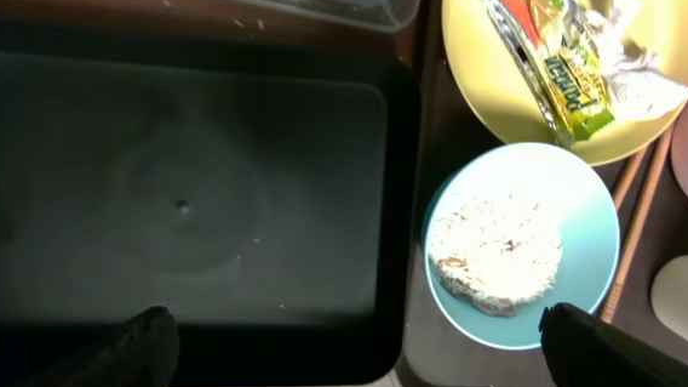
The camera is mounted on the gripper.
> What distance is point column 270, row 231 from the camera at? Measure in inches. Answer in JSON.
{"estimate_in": 9.9}
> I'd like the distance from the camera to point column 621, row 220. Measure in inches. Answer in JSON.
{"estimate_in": 10.9}
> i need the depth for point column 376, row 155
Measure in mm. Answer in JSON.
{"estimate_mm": 253}
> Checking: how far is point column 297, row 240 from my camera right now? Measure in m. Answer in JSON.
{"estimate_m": 0.253}
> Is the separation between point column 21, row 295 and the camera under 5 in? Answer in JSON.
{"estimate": false}
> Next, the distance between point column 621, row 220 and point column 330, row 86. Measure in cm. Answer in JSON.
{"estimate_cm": 23.0}
